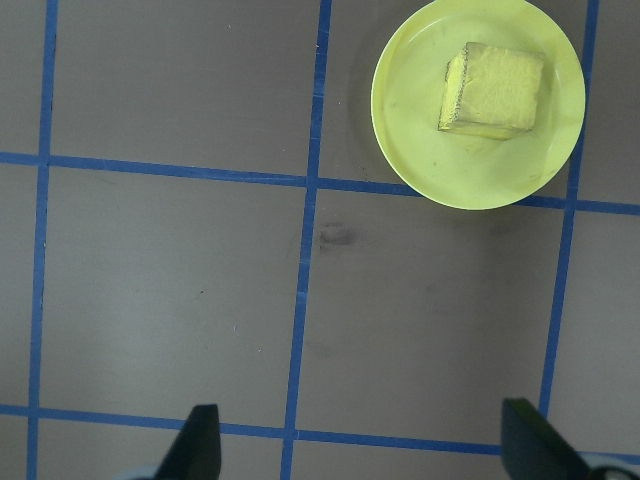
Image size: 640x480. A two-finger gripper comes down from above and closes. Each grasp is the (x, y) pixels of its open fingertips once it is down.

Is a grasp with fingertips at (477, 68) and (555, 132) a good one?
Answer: No

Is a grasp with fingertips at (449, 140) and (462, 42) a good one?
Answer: Yes

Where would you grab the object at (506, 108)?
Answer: [[484, 148], [495, 45]]

